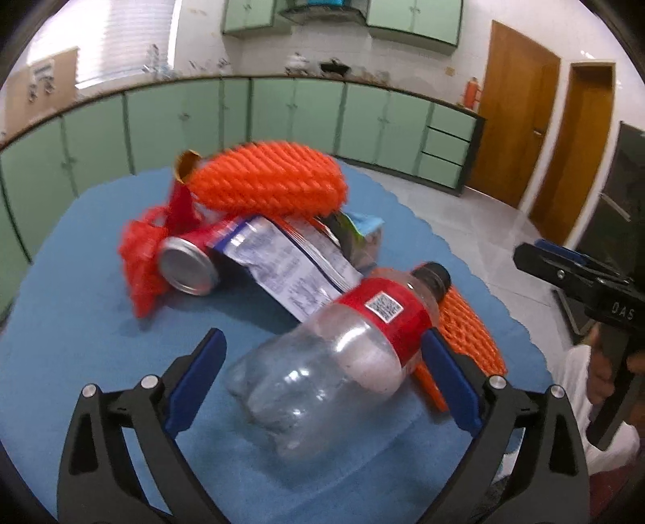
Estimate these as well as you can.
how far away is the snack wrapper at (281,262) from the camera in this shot ~169mm.
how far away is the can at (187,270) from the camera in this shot ~161mm.
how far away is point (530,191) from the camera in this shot ~1987mm.
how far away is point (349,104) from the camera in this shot ~1760mm.
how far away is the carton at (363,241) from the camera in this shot ~195mm.
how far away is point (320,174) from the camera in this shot ~168mm.
